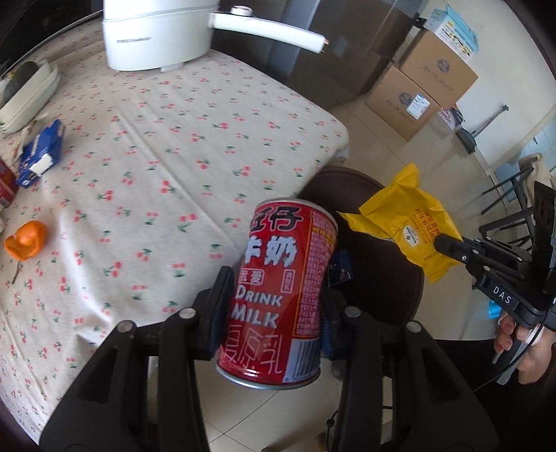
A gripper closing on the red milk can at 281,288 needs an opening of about 3.9 cm.
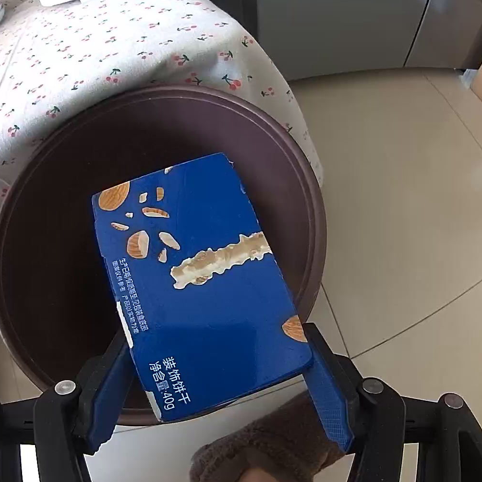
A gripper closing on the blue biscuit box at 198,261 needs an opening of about 5.7 cm.
